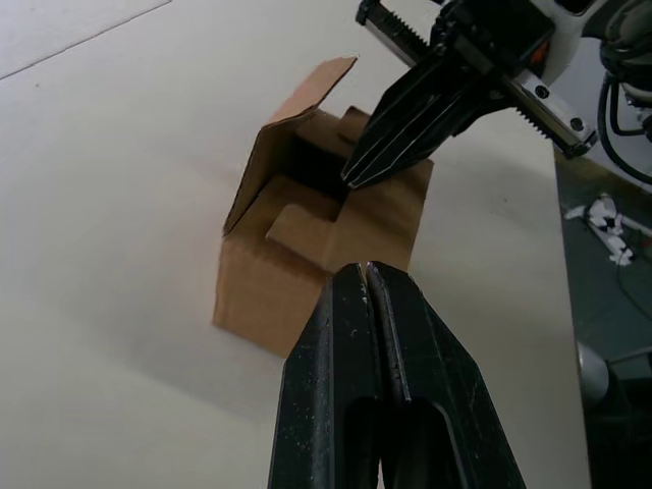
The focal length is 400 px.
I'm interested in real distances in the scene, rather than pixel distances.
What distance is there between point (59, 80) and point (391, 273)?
28.1cm

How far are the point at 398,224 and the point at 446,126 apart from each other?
48mm

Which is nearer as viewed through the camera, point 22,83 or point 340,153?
point 340,153

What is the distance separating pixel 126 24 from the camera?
323 mm

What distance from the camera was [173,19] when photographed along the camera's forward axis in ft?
1.15

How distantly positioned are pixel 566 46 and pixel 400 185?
9.6 cm

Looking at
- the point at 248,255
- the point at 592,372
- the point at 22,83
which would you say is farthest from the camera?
the point at 592,372

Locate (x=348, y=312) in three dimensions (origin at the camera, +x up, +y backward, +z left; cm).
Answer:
(-1.2, -7.1, -0.4)

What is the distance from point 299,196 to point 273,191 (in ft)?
0.04

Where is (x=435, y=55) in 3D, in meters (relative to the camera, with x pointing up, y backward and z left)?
(0.081, -0.172, -0.047)

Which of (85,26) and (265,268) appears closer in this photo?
(265,268)

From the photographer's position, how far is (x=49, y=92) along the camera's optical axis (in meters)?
0.25

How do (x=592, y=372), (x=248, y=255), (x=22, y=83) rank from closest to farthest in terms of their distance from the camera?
1. (x=248, y=255)
2. (x=22, y=83)
3. (x=592, y=372)

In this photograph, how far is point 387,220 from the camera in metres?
0.17

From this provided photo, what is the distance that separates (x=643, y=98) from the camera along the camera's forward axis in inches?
11.45

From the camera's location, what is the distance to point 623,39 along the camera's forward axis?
24.0 centimetres

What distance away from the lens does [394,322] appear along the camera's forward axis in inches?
2.66

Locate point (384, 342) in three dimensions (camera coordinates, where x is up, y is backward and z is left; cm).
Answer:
(-1.7, -6.6, -1.0)

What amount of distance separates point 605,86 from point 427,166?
0.22 m

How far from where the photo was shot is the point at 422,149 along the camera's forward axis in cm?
16.9

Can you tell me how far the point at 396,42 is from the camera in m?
0.19

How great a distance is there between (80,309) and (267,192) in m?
0.10

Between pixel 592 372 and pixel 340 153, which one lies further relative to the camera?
pixel 592 372
